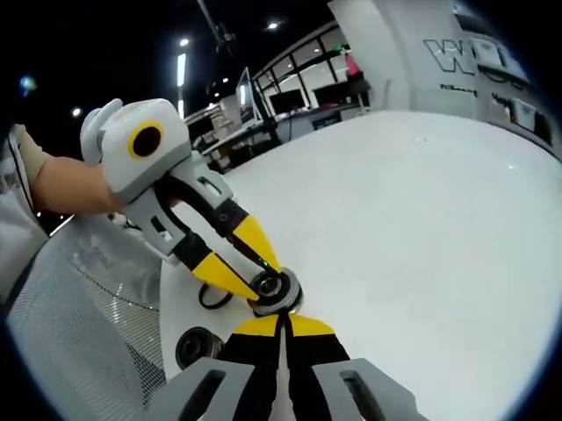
Which is farther away in this picture, the spot at pixel (x=301, y=229) or the spot at pixel (x=281, y=306)?

The spot at pixel (x=301, y=229), I'd say.

What's the depth to the spot at pixel (x=294, y=82)?

Maybe 304.5 cm.

Depth-wise, the spot at pixel (x=127, y=170) or the spot at pixel (x=247, y=104): which comes first?

The spot at pixel (x=127, y=170) is nearer.

please estimate depth for the spot at pixel (x=383, y=346)

Close to 8.3 cm.

What depth does the camera see the spot at pixel (x=378, y=345) at?

The spot at pixel (x=378, y=345) sits about 8.5 cm away.

